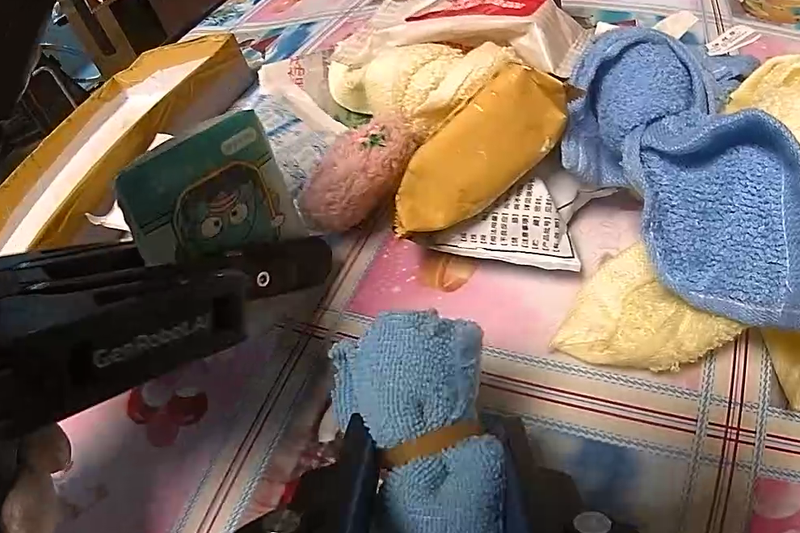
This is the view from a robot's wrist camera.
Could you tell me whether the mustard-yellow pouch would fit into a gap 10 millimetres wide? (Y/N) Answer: N
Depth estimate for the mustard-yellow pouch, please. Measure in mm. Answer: ~151 millimetres
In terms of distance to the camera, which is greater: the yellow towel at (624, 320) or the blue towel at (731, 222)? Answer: The yellow towel
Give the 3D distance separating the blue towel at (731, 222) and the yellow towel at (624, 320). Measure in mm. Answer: ~46 millimetres
